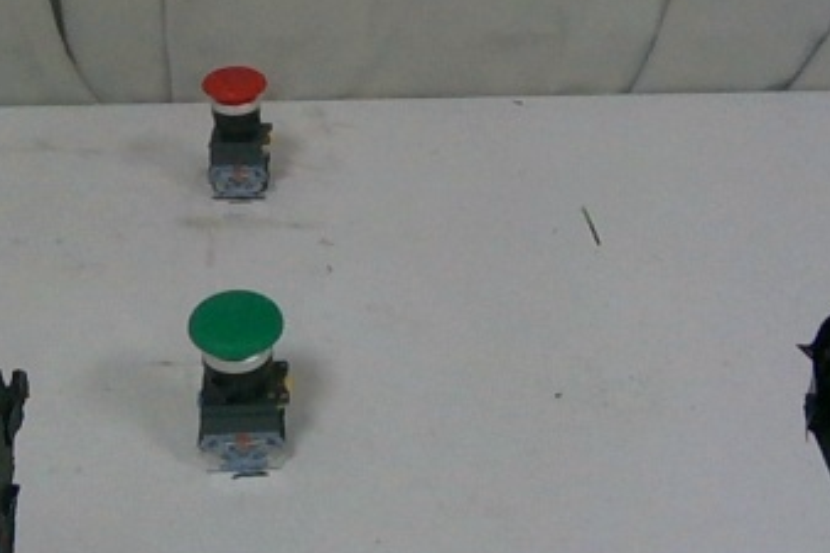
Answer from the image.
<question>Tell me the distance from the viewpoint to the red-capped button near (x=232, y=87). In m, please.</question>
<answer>About 0.576 meters</answer>
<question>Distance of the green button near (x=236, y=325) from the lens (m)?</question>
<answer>About 0.394 meters</answer>
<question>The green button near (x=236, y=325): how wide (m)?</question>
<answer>About 0.037 meters</answer>
